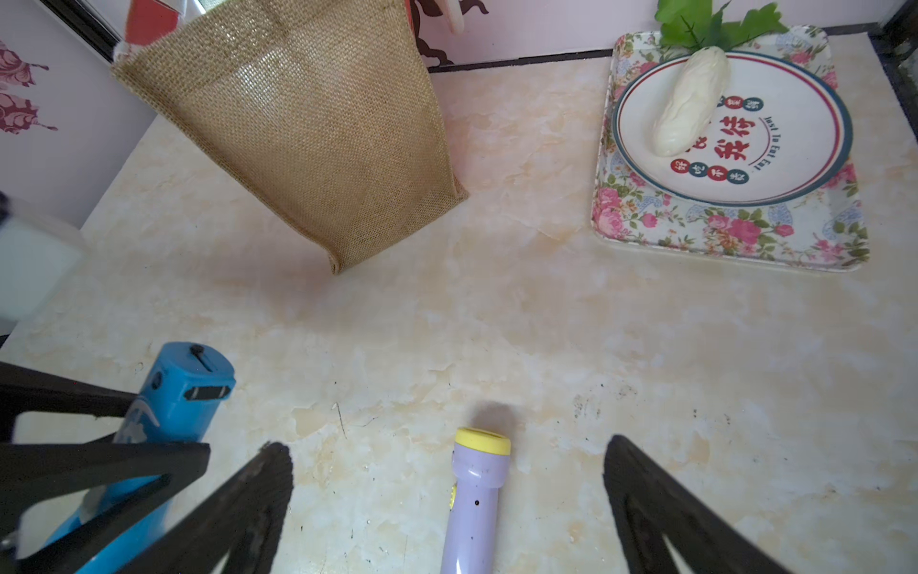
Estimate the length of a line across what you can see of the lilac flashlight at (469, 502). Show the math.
Actual size ≈ 3.5 cm
Endpoints: (451, 500), (497, 505)
Size in the image = sqrt((497 - 451)^2 + (505 - 500)^2) = 46 px
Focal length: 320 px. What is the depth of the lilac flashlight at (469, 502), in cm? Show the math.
Distance from the camera = focal length * actual size / size in the image = 320 * 3.5 / 46 = 24.3 cm
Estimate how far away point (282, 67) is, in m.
0.221
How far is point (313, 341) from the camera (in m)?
0.369
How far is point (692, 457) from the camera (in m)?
0.253
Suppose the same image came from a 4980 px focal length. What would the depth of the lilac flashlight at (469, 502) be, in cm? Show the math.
Distance from the camera = focal length * actual size / size in the image = 4980 * 3.5 / 46 = 378.9 cm
